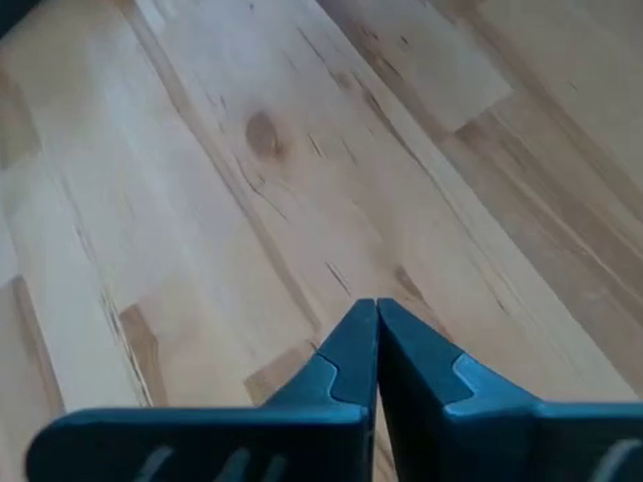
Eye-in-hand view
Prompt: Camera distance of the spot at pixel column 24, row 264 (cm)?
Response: 24.5

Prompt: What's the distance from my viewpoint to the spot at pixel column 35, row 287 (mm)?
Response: 239

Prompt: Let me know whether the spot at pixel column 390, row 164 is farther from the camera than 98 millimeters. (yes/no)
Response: yes

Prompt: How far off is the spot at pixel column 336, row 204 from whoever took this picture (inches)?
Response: 8.0

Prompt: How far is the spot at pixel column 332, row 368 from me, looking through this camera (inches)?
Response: 2.7

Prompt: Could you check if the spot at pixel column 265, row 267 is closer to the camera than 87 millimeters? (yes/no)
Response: no

